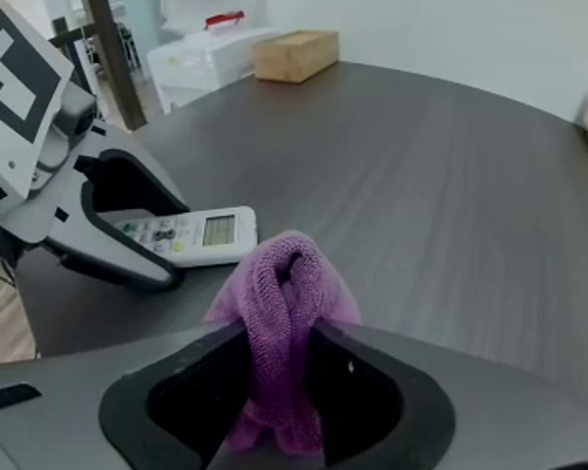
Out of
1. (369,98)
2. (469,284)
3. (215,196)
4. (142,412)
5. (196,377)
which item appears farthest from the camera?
(369,98)

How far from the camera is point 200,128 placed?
349 millimetres

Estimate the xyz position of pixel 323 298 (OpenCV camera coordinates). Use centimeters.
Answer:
(1.2, 2.7, 10.6)

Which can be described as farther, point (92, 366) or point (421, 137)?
point (421, 137)

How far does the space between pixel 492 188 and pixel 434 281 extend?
6.27 inches

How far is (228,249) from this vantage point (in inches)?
7.15

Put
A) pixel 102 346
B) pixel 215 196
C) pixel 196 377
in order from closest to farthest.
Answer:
pixel 196 377 → pixel 102 346 → pixel 215 196

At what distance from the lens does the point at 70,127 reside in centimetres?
9.6

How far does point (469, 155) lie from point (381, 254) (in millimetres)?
217

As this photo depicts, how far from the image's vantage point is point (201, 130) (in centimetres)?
34.5

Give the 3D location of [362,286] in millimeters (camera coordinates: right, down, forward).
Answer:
(50, 38, 182)

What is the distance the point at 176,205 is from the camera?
198 mm

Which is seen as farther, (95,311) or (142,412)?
(95,311)

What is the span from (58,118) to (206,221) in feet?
0.418

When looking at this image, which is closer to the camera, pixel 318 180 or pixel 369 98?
pixel 318 180

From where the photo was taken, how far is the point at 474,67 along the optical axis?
433 millimetres

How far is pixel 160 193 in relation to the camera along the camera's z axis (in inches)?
7.36

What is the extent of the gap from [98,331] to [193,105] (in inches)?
16.51

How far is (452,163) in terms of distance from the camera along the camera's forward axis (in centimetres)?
27.3

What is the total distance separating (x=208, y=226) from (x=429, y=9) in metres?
0.651

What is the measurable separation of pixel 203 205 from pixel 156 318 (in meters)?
0.117

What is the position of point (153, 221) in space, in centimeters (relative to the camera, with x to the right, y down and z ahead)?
(-11.9, -0.9, 19.5)

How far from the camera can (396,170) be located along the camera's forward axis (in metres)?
0.266
